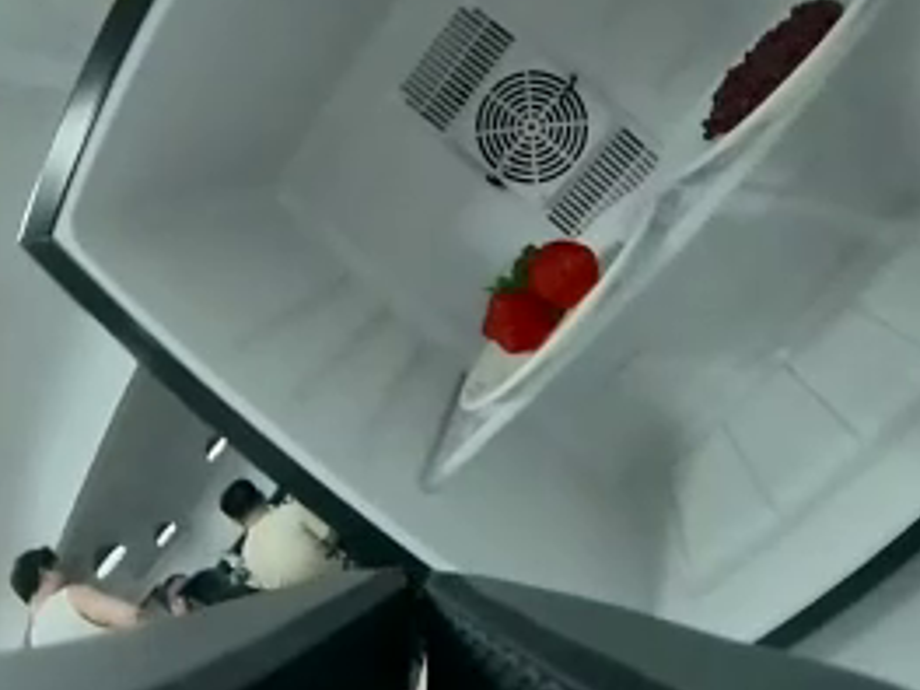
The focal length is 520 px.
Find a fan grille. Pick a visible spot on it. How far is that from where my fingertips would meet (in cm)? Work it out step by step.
Where the fingertips would meet: pixel (392, 570), depth ≈ 10.7 cm
Fan grille: pixel (540, 120), depth ≈ 36.4 cm
Ahead = object depth - fingertip depth = 36.4 - 10.7 = 25.7 cm
Right of the fingertips ≈ 9.1 cm
Down from the fingertips ≈ -19.9 cm
Straight-line distance = √(ahead² + right² + down²) = √(25.7² + 9.1² + (-19.9)²) = 33.8 cm
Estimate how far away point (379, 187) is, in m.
0.412
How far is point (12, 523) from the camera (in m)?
3.506
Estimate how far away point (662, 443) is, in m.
0.413
